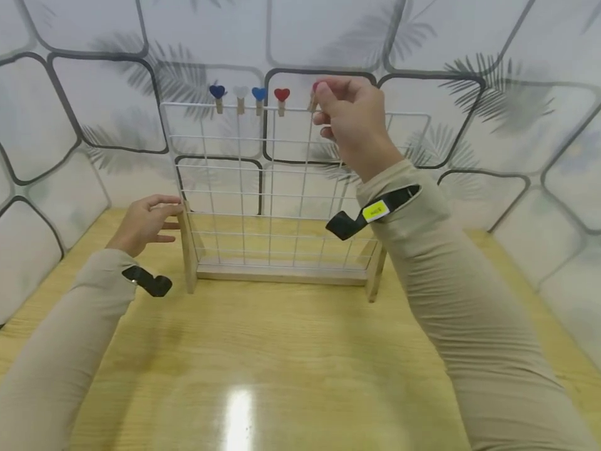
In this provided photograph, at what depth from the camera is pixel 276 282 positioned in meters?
0.603

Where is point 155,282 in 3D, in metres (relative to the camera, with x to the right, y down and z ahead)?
(-0.200, 0.088, 0.398)

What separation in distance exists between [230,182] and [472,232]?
632mm

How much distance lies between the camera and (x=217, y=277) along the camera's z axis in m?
0.591

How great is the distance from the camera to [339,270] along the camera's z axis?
0.607 meters

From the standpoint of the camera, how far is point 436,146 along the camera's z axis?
2.065ft

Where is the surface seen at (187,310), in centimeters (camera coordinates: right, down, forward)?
(-20.6, 17.3, 53.3)

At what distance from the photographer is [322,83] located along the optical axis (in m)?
0.340

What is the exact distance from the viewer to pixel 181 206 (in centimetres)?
47.4

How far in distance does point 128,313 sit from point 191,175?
0.343 m

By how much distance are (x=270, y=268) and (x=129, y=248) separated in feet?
0.900

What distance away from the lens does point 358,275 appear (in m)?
0.615

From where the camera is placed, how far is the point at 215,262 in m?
0.588

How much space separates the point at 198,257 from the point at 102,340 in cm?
28.6

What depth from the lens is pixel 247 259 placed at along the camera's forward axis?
0.587 m

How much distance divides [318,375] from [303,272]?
0.206 metres

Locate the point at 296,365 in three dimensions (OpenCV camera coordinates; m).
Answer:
(-0.006, 0.242, 0.471)

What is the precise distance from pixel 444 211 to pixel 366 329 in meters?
0.334
